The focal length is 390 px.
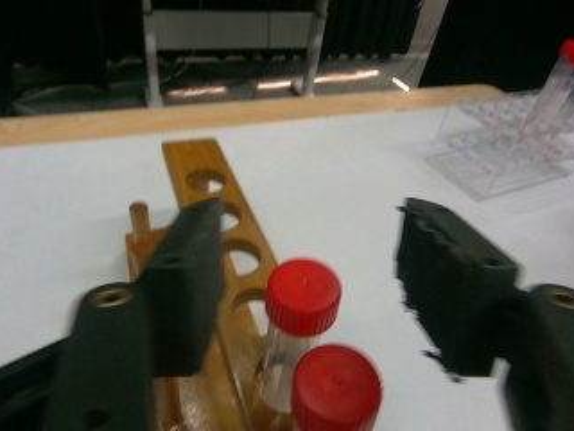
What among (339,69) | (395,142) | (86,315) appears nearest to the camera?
(86,315)

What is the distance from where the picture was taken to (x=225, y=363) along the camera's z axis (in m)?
0.14

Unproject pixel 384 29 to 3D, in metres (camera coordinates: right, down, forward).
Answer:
(0.609, -1.163, 2.449)

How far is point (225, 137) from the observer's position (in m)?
0.42

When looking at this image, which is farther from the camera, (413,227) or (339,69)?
(339,69)

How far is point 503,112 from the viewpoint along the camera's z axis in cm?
39.2

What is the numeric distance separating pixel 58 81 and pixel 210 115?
5.504 feet

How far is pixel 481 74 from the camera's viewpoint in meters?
1.47

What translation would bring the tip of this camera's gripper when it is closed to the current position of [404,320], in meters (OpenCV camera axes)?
(0.074, 0.064, 0.155)

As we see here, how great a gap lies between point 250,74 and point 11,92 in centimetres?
111.8

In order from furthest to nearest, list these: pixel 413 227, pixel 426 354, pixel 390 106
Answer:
1. pixel 390 106
2. pixel 426 354
3. pixel 413 227

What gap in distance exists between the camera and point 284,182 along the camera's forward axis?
0.37 m

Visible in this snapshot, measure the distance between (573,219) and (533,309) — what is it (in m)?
0.41

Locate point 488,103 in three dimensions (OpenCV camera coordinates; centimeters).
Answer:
(20.7, -11.6, 40.5)

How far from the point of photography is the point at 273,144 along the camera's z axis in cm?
42.0

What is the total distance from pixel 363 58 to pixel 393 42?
21.9cm

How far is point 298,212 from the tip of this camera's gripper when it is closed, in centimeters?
22.6

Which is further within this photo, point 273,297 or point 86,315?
point 273,297

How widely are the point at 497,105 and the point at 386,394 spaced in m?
0.32

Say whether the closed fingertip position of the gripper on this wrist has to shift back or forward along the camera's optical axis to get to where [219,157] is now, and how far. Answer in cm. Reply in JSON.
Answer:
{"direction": "forward", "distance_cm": 12.2}

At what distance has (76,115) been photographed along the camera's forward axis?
447mm

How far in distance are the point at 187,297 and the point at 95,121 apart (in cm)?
44.0

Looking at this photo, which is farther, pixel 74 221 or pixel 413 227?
pixel 74 221

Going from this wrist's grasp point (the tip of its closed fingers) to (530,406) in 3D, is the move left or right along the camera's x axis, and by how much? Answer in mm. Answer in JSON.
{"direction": "right", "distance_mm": 33}

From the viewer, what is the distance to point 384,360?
244mm

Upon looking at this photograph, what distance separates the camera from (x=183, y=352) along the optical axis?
0.254 ft

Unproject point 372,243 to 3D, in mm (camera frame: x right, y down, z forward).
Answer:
(70, 23, 324)
